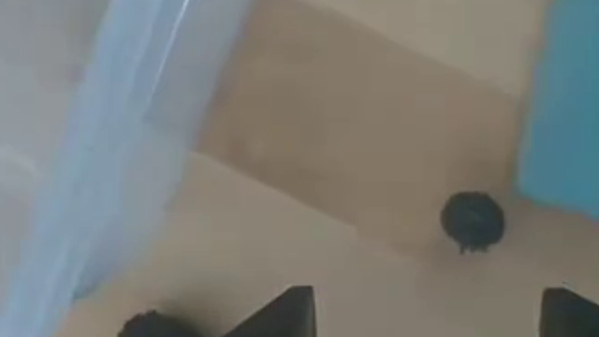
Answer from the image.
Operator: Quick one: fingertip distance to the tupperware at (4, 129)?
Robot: Around 14.1 cm to the tupperware at (4, 129).
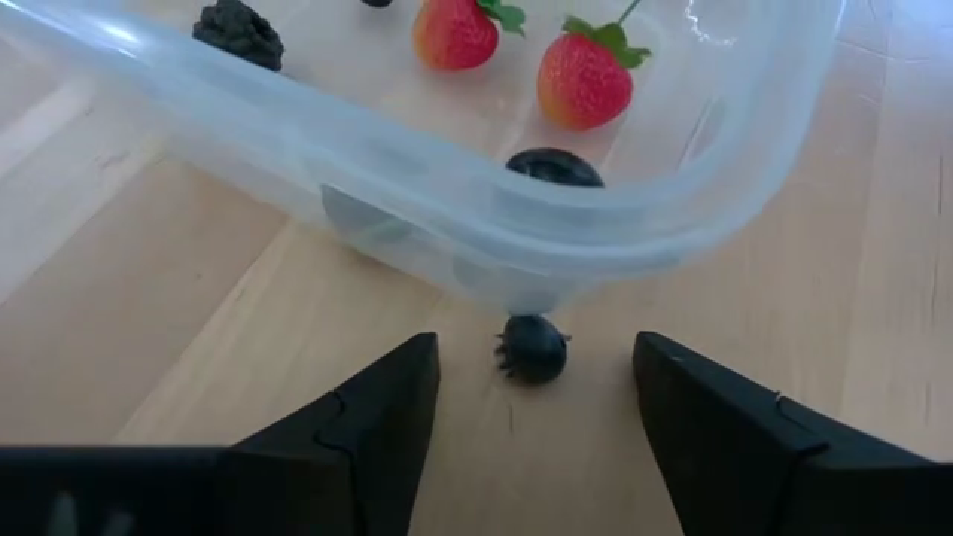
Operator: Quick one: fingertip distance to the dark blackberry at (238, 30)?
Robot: Around 12.2 cm to the dark blackberry at (238, 30).
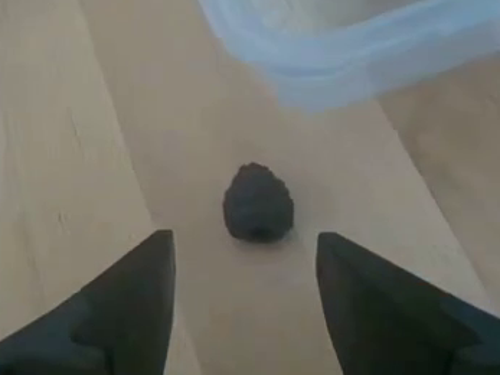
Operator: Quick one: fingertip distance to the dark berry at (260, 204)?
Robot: Around 4.4 cm to the dark berry at (260, 204).
